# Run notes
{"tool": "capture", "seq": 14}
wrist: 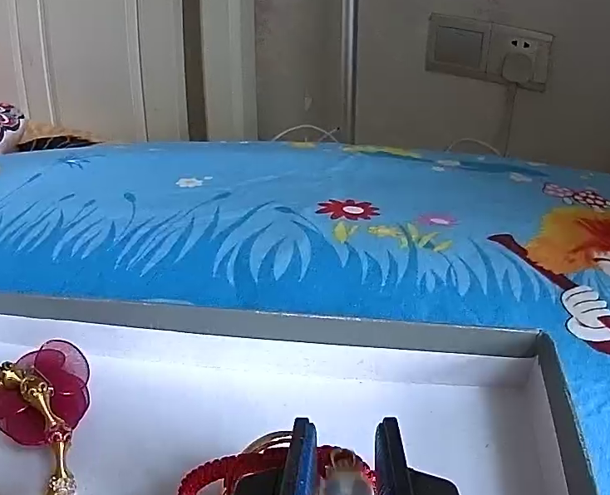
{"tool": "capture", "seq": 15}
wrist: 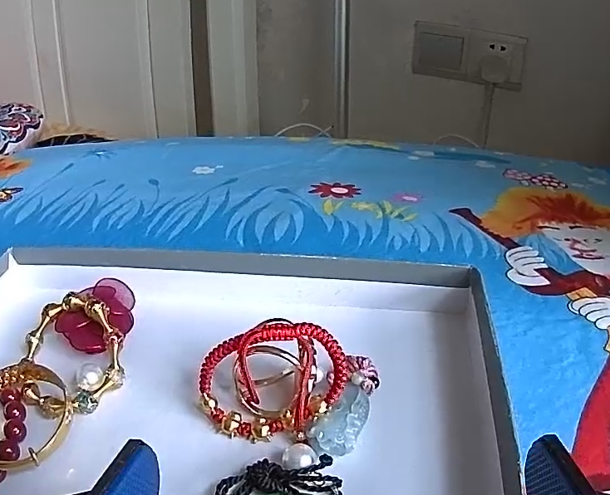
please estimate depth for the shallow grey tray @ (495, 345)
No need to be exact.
It's about 8 in away.
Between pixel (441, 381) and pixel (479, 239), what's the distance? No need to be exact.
It's about 6 in.
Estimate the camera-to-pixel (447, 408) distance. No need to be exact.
Somewhere near 8 in.
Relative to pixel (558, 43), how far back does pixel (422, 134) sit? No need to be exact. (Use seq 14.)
5 in more distance.
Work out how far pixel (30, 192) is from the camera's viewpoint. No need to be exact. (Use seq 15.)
18 in.
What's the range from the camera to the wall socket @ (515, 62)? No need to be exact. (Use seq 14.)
Approximately 25 in.
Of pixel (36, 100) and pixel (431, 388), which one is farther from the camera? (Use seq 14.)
The farther one is pixel (36, 100).
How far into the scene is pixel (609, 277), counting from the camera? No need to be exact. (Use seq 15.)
Looks like 12 in.
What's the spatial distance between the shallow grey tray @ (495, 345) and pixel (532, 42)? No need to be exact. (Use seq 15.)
Close to 26 in.
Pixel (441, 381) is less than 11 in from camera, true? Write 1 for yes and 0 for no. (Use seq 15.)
1
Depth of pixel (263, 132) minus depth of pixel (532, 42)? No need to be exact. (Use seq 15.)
That's about 9 in.
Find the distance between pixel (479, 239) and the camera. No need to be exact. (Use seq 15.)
The depth is 14 in.
